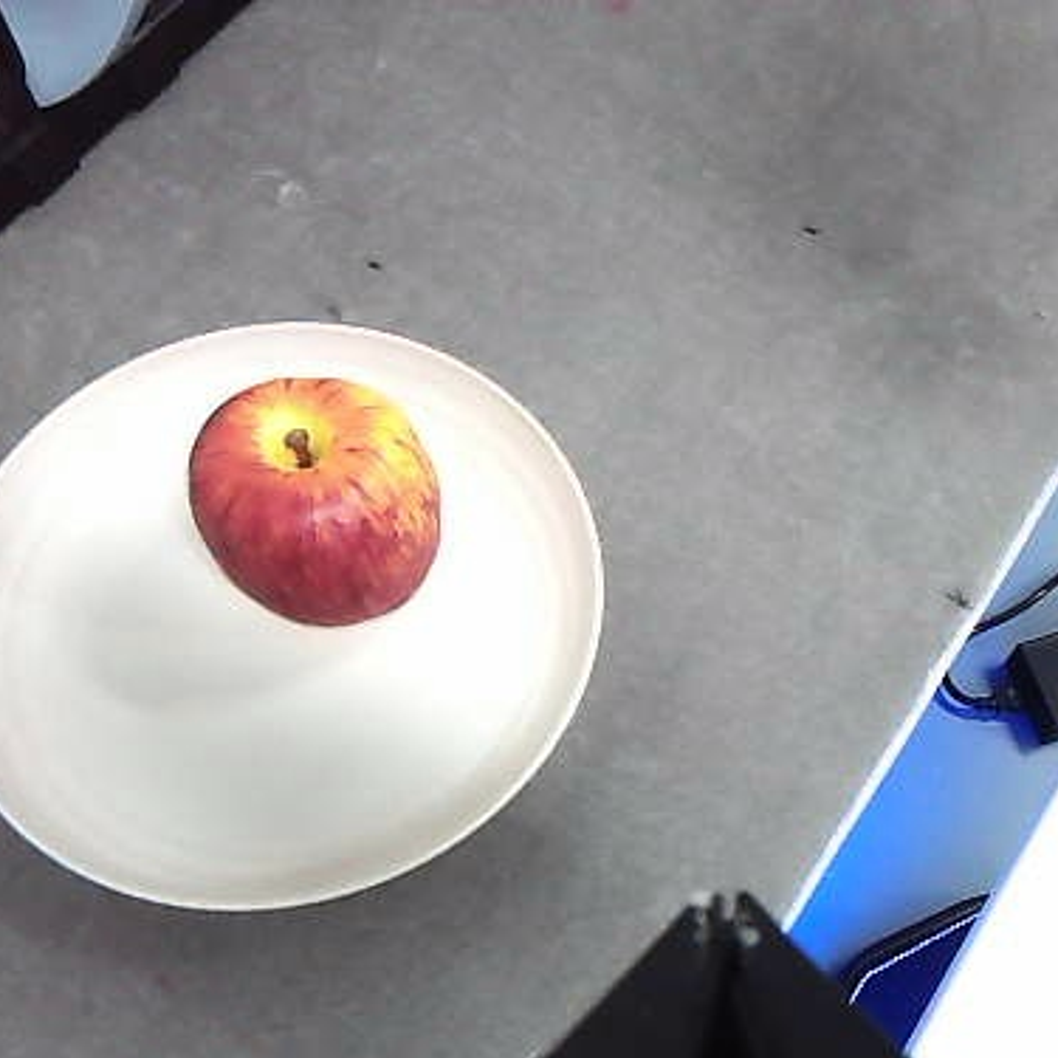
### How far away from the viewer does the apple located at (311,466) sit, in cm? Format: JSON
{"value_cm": 34.4}

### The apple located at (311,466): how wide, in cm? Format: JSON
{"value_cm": 6.8}

